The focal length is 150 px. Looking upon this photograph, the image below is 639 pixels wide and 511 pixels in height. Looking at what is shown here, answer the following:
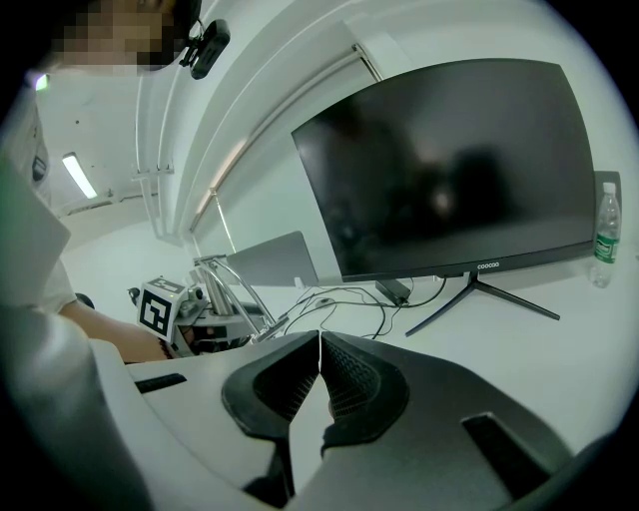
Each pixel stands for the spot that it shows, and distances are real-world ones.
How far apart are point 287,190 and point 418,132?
0.81 m

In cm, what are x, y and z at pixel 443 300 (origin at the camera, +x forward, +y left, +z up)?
(29.0, -29.1, -11.0)

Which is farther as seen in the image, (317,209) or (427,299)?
(317,209)

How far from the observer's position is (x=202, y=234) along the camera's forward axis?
6.752 ft

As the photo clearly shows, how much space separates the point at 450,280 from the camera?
33.6 cm

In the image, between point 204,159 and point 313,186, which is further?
point 204,159

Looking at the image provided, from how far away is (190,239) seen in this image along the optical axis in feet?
8.26

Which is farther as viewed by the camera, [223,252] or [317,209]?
[223,252]

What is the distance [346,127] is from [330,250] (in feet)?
2.08

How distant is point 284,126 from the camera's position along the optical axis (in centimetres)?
72.5

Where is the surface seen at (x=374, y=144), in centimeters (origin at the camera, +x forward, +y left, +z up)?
(21.0, -9.1, 18.4)

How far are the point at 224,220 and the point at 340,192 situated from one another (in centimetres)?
159.7

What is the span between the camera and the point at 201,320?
0.17 meters

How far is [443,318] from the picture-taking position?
24.6 cm

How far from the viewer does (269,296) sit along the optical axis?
0.69 meters

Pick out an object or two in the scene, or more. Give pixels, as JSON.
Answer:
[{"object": "bottle", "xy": [605, 234]}]

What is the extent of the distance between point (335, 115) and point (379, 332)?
0.44 meters

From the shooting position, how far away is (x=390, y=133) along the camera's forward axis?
0.625ft
